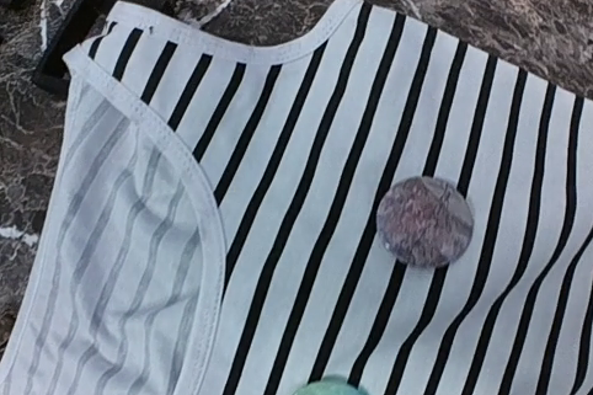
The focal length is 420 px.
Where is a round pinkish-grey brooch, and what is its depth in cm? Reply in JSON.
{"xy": [425, 215], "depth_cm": 18.8}
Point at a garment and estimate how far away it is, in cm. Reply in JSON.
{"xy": [214, 273], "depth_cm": 19.5}
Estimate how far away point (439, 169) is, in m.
0.195
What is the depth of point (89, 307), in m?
0.200
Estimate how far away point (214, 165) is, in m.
0.197
